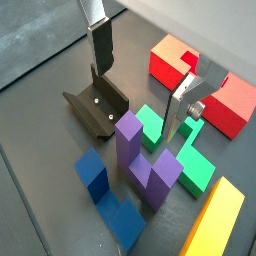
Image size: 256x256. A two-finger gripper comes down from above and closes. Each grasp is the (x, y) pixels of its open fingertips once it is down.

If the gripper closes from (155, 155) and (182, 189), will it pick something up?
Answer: Yes

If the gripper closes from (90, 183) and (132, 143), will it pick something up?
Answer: No

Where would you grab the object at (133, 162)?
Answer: [[136, 195], [162, 142]]

